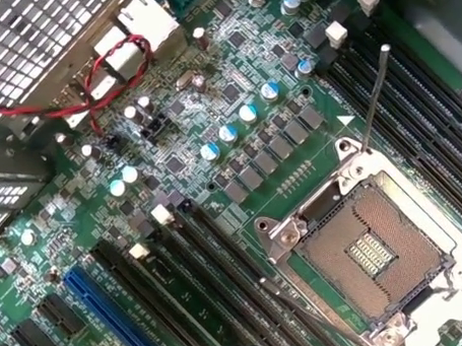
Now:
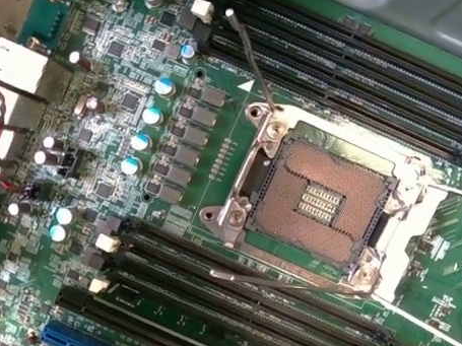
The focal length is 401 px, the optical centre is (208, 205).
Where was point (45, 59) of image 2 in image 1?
[176, 24]
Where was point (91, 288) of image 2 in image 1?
[132, 251]
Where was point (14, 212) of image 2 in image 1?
[86, 153]
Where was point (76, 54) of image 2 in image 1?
[201, 30]
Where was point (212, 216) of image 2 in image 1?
[265, 227]
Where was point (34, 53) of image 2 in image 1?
[168, 15]
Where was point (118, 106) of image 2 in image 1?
[218, 92]
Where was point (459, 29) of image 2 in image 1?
out of view
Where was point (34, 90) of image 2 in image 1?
[154, 49]
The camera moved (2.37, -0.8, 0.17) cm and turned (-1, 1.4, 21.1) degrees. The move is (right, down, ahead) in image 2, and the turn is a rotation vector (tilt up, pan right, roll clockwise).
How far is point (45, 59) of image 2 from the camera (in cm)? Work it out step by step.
Same point in image 1: (176, 24)
Lens distortion: small
Corrected for the turn = (176, 24) rotated by (1, -1.4, -21.1) degrees = (101, 41)
Parallax in x = 101 - 45 = 56 px
Pixels from centre = 101 - 208 = -107 px
Depth = (focal length × move right - pixels from centre × move ahead) / parallax = (401 × 2.37 - (-107) × 0.17) / 56 = (950.37 - (-18.19)) / 56 = 968.56 / 56 = 17.3 cm
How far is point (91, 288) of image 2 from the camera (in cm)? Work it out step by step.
Same point in image 1: (132, 251)
Lens distortion: small
Corrected for the turn = (132, 251) rotated by (1, -1.4, -21.1) degrees = (143, 270)
Parallax in x = 143 - 91 = 52 px
Pixels from centre = 143 - 208 = -65 px
Depth = (focal length × move right - pixels from centre × move ahead) / parallax = (401 × 2.37 - (-65) × 0.17) / 52 = (950.37 - (-11.05)) / 52 = 961.42 / 52 = 18.5 cm
